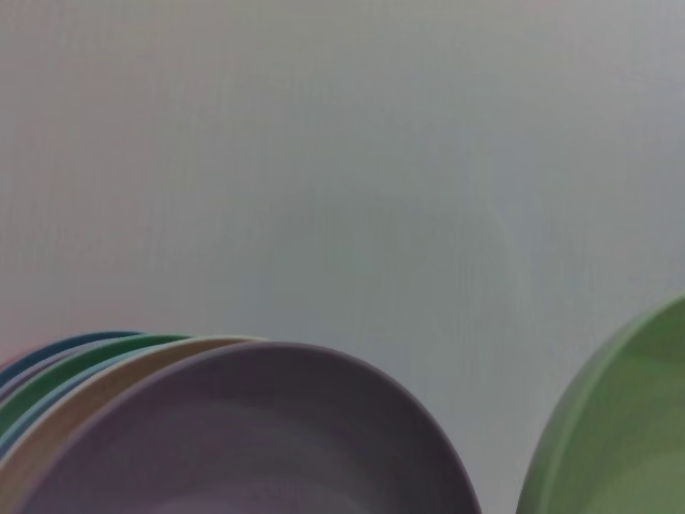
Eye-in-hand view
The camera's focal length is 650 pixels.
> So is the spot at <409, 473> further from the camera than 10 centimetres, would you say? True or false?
True.
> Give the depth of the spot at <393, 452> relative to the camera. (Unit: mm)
That's 264 millimetres.
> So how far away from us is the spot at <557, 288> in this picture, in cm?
It's roughly 53.9 centimetres from the lens.
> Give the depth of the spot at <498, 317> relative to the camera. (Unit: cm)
Maybe 51.7 centimetres.
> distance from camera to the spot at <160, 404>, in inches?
I'd estimate 8.3 inches.
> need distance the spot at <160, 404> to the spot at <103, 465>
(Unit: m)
My estimate is 0.024 metres.
